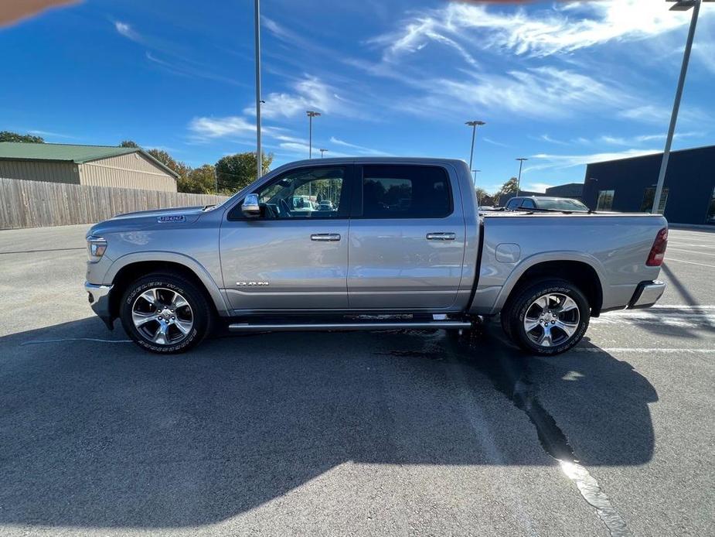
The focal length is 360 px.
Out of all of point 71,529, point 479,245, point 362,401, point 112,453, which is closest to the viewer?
point 71,529

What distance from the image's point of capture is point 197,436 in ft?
8.38

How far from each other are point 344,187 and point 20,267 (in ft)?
28.8

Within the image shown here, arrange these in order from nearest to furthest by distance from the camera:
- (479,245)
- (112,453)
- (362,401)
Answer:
1. (112,453)
2. (362,401)
3. (479,245)

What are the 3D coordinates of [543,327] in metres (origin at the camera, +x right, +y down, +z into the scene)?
(2.05, 0.65, 3.92)

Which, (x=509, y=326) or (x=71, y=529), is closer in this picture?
(x=71, y=529)

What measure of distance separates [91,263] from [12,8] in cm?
821

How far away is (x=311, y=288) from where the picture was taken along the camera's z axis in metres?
3.75

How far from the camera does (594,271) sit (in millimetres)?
3834

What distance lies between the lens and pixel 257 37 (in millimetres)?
13891

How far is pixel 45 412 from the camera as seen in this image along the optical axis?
9.14 feet

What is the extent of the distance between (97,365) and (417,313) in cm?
332

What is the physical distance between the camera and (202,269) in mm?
3670

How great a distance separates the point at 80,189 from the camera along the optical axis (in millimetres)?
20328

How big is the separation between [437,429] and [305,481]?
1057 mm

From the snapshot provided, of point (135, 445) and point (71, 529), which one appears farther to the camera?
point (135, 445)

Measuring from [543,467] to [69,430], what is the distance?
3316 mm

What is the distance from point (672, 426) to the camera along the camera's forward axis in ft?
9.04

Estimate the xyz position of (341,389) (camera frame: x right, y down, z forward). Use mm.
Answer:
(-146, 1090, 3199)

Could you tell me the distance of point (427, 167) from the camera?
12.6ft

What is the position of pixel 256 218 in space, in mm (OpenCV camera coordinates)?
(-1036, -510, 3633)

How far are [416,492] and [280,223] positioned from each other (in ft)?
8.65

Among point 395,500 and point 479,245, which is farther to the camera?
point 479,245
